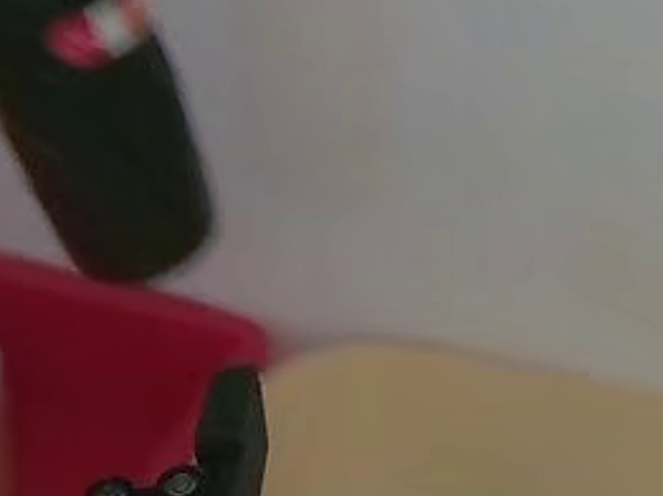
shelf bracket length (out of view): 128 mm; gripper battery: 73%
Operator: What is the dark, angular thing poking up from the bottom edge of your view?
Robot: It looks like part of my own gripper.
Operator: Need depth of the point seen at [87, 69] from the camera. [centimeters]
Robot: approximately 21.4 cm
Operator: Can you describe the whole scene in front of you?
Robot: A dark, rounded object with a pink and white patch hangs at the upper left, above a red object with a straight upper edge. A tan surface fills the lower right, and a plain greyish area takes up most of the rest. A dark part that looks like my gripper reaches in from the bottom, and the picture is quite blurry.
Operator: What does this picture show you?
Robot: It shows a blurry close-up of a red object and a dark rounded object against a greyish background, with a tan surface at the lower right and what looks like my gripper at the bottom.
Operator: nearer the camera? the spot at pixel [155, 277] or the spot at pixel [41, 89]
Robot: the spot at pixel [41, 89]
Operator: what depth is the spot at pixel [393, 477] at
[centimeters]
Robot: approximately 41.3 cm
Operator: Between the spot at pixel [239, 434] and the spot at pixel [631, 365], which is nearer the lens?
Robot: the spot at pixel [239, 434]
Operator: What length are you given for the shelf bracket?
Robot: 128 mm
